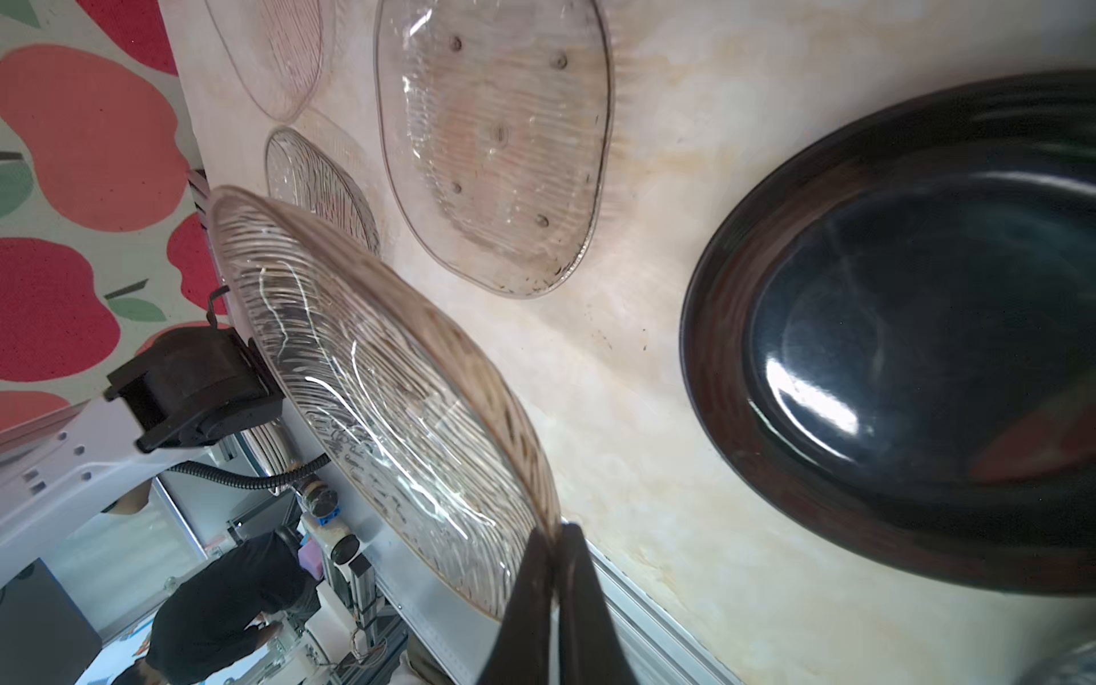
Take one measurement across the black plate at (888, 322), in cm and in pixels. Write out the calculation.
Actual size: about 14.8 cm
Edges: (888, 109), (888, 563)
Size in pixels = 563 - 109 = 454 px
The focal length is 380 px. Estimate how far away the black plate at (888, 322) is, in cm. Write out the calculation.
Depth = focal length * actual size / size in pixels = 380 * 14.8 / 454 = 12.4 cm
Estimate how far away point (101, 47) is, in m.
0.395
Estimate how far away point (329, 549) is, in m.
0.634
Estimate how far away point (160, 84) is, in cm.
44.1
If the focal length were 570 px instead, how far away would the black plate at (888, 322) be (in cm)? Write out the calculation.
Depth = focal length * actual size / size in pixels = 570 * 14.8 / 454 = 18.6 cm
